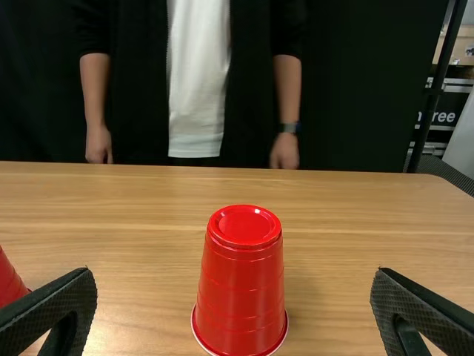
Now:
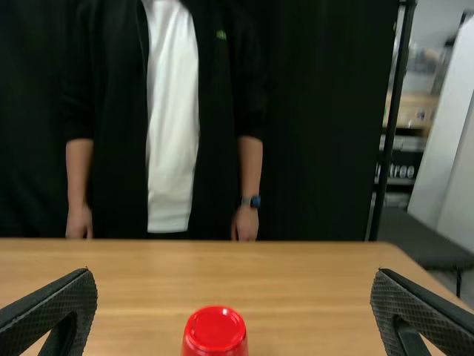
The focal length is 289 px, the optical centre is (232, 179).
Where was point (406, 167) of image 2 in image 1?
[446, 114]
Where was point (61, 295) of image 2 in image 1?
on the gripper
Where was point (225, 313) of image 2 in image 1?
[257, 212]
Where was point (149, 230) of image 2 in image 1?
[170, 154]
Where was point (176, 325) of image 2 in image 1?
[198, 240]
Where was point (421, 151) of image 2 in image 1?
[466, 93]
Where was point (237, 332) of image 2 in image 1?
[270, 230]
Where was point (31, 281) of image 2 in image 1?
[48, 197]
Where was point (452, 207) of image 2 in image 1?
out of view
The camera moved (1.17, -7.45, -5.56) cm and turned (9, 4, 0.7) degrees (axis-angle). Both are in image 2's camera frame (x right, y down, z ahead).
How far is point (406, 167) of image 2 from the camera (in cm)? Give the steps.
Same point in image 1: (446, 114)
Lens distortion: small
Corrected for the turn = (446, 114) rotated by (-9, -4, -0.7) degrees = (412, 160)
Parallax in y = 160 - 167 = -7 px, too small to triangulate
Estimated depth ~ 231.0 cm
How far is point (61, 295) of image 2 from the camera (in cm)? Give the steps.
Same point in image 1: it moves with the camera, so can't triangulate
Estimated depth ~ 7.7 cm
